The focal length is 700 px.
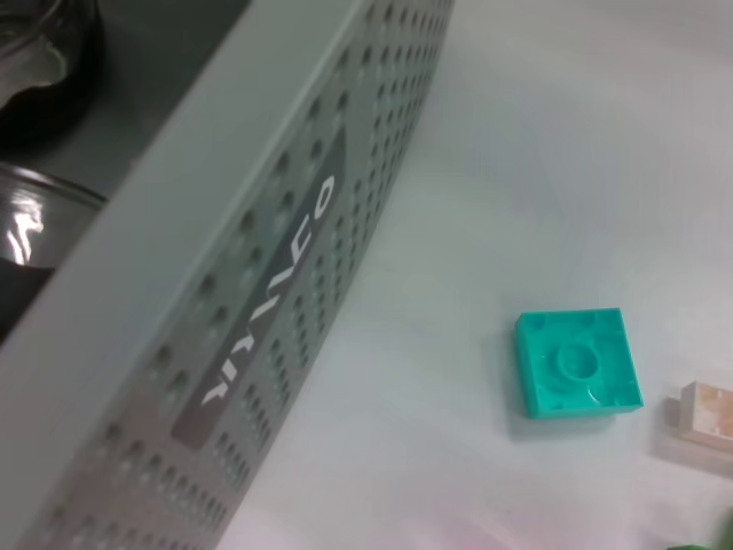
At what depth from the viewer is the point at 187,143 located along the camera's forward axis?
0.211 ft

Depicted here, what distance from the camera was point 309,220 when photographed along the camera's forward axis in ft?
0.399

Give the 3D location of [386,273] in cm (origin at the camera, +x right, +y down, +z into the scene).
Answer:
(0.9, -0.2, 23.1)

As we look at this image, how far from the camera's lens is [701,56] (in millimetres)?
273

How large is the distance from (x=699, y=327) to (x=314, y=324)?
136 millimetres

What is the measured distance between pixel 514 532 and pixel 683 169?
14.3cm

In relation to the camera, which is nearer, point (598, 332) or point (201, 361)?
point (201, 361)

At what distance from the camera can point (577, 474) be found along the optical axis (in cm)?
21.0

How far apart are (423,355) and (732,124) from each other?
0.491 feet

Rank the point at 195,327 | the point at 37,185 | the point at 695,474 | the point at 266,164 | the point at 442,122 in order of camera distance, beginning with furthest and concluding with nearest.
the point at 442,122 → the point at 695,474 → the point at 37,185 → the point at 195,327 → the point at 266,164

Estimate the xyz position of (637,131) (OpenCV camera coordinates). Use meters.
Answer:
(0.102, -0.054, 0.258)

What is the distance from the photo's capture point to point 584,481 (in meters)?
0.210

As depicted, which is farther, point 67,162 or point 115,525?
point 67,162

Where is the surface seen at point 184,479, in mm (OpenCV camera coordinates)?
(-29, 33, 117)

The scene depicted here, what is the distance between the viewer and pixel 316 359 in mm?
217

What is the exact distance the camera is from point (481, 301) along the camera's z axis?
22.9 cm

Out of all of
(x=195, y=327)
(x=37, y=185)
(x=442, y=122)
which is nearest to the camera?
(x=195, y=327)

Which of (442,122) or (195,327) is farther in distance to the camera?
(442,122)

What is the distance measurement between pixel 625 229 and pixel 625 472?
0.082m

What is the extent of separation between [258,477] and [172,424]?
0.112 m

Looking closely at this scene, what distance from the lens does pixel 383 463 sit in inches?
8.17

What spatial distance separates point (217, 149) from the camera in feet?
0.211

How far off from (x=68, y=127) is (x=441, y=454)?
0.538 ft
